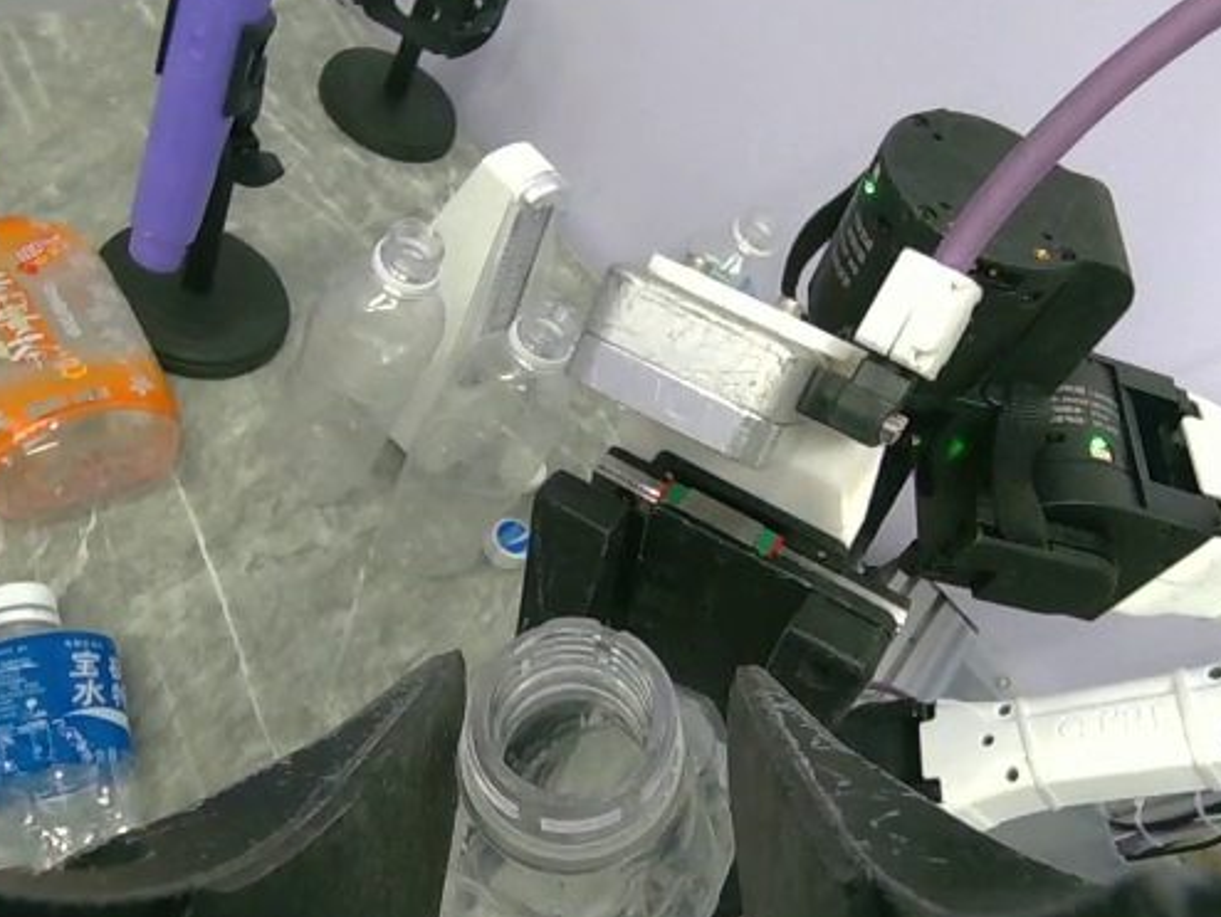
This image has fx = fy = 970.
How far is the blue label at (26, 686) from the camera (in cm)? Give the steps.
Real span ~ 6.1 cm
Opposite edges: (18, 639), (41, 773)
Apparent span = sqrt((41 - 18)**2 + (773 - 639)**2) = 136 px
Distance = focal length * real span / apparent span = 970 * 6.1 / 136 = 43.5 cm
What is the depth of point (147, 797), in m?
0.470
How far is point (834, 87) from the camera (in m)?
0.657
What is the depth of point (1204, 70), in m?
0.539
